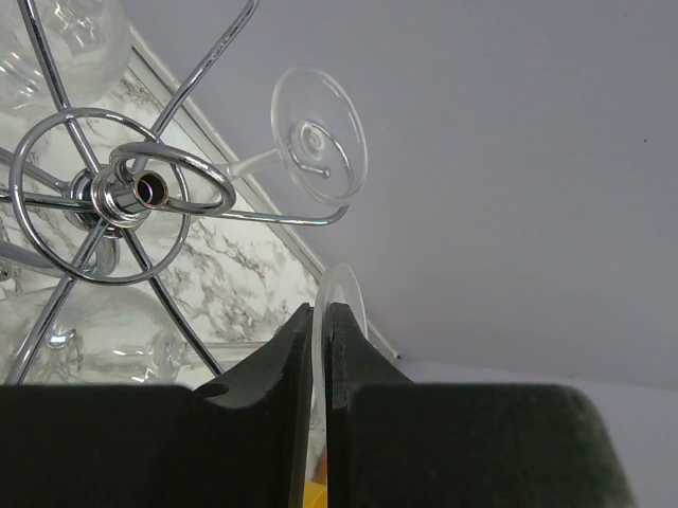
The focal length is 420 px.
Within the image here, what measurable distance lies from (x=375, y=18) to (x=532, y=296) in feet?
1.643

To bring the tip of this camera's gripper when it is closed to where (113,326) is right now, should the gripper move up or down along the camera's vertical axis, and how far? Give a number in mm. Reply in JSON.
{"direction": "down", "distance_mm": 33}

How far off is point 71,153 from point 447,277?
0.560 m

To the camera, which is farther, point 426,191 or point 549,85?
point 426,191

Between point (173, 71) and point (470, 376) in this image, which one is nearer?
point (173, 71)

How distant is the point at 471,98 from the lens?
426mm

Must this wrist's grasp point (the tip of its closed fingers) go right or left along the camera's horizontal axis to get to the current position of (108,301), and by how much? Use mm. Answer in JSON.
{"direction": "left", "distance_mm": 172}

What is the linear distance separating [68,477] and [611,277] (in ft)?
2.244

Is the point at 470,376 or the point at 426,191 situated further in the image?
the point at 470,376

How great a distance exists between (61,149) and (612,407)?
99.6 centimetres

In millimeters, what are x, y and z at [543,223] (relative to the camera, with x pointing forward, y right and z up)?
(538, 262, 47)

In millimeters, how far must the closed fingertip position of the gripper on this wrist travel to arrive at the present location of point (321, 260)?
630

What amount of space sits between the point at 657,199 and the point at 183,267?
0.558 m

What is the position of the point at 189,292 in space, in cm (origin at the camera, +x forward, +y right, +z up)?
(53.1, -19.7, -4.2)

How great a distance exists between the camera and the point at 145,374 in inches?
13.24

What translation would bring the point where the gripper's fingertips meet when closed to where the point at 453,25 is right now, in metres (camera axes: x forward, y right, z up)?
(0.223, 0.108, 0.230)

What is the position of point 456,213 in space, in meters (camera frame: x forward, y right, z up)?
(0.575, 0.157, 0.064)

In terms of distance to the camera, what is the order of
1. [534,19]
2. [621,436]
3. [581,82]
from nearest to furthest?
[534,19], [581,82], [621,436]

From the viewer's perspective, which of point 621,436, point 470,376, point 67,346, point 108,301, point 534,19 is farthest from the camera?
point 470,376

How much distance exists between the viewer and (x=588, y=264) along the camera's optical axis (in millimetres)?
575

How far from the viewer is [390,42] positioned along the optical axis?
0.403m

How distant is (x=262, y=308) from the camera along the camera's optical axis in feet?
2.109

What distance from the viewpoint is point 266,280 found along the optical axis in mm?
654

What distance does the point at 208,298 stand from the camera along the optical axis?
0.557 metres

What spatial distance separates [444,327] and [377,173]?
0.434m

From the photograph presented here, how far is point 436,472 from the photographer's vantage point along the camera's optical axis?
0.097 feet

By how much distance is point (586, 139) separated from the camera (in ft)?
1.382
